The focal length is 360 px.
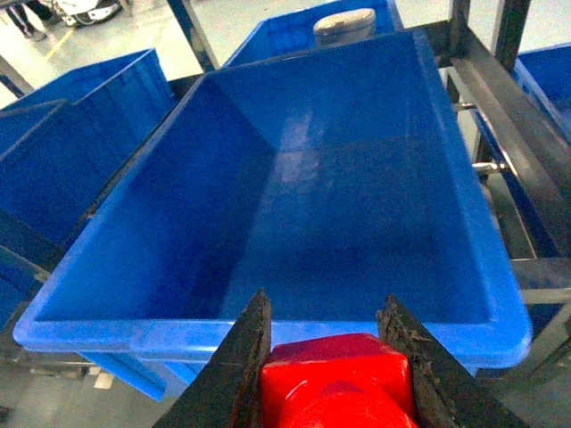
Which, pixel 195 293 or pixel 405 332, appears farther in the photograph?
pixel 195 293

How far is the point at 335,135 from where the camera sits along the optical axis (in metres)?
0.64

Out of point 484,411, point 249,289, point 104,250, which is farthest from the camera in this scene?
point 249,289

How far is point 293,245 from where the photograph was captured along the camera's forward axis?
501 mm

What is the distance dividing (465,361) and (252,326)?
0.16m

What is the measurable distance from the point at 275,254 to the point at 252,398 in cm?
42.6

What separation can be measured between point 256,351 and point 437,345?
0.04 meters

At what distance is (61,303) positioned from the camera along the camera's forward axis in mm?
299

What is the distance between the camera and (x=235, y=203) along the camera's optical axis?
0.60 m

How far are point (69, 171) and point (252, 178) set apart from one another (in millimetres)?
359

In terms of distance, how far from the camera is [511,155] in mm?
530

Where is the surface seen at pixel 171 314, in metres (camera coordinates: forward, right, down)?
(0.434, -0.146, 0.113)

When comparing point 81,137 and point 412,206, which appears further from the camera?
point 81,137

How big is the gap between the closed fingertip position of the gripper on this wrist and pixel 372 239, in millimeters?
386

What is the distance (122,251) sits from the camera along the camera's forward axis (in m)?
0.37

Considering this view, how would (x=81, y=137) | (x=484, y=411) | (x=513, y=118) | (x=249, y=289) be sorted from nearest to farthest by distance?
(x=484, y=411) → (x=249, y=289) → (x=513, y=118) → (x=81, y=137)

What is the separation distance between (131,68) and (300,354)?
0.99m

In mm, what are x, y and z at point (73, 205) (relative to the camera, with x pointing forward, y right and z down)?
(684, -419, -32)

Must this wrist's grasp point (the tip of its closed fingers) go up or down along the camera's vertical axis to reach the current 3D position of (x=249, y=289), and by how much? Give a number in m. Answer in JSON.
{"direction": "down", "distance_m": 0.065}

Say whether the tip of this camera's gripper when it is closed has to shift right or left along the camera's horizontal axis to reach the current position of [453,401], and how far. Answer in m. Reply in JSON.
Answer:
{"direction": "right", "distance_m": 0.019}

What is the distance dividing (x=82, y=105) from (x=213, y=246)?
460mm

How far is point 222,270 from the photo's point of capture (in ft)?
1.63

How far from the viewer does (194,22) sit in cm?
87.5

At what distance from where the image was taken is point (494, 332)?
183 millimetres

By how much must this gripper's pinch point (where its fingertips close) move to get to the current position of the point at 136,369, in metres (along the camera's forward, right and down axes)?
(0.245, -0.160, 0.121)

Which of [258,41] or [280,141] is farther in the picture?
[258,41]

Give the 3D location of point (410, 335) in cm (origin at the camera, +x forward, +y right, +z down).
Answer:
(7.6, 2.5, 2.4)
